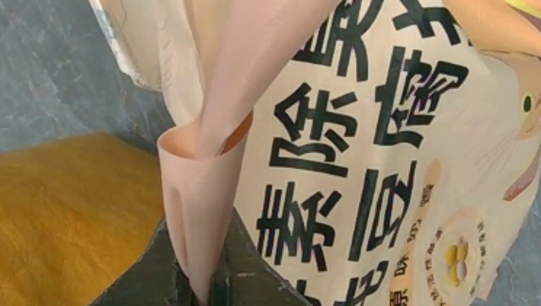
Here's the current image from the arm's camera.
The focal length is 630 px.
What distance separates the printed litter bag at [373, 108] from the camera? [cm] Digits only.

17.8

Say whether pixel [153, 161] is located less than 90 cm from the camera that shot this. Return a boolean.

True

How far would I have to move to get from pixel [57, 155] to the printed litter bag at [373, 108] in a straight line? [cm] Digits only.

19.0

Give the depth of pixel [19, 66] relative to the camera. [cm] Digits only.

48.7

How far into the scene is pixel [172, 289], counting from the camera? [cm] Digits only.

9.2

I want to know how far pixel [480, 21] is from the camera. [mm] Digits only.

227

